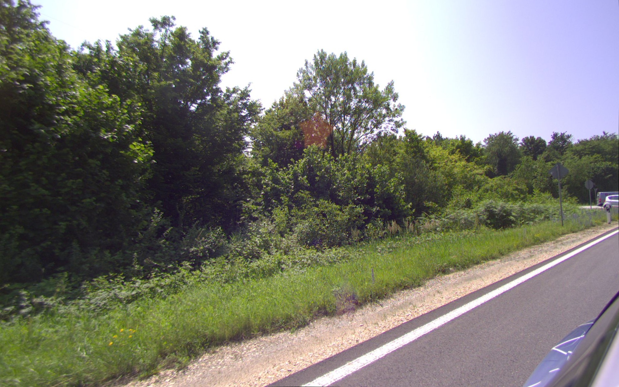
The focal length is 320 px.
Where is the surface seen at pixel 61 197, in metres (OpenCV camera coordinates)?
(-4.77, 0.15, 6.26)

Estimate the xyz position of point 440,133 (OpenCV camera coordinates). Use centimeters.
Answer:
(2921, -1174, 6934)

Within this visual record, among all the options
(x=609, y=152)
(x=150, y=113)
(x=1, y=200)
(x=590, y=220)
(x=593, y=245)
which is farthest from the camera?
(x=609, y=152)

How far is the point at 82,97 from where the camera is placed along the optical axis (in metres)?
6.61

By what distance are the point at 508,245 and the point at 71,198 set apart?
35.5 feet

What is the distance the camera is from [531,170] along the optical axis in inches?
2171

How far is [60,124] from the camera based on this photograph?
6.67 metres

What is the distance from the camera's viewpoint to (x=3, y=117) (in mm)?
6275

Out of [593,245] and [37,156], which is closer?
[37,156]

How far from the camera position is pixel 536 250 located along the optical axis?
8.82 m

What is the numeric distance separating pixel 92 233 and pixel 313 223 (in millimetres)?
6940

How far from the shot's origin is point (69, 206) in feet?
21.2

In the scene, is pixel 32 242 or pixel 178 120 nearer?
pixel 32 242

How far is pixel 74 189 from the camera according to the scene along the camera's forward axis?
660 cm

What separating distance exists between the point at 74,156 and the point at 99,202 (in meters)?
1.05

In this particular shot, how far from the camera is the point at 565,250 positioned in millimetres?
8561

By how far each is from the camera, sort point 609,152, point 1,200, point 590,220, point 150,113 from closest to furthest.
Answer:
1. point 1,200
2. point 150,113
3. point 590,220
4. point 609,152

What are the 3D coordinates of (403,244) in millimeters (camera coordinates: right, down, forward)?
(3087, 1656, 10104)

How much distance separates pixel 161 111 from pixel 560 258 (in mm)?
12549

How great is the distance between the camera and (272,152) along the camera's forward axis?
18.3 meters

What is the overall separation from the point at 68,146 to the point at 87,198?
130 centimetres

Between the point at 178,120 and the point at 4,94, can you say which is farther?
the point at 178,120

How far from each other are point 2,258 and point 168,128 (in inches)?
286
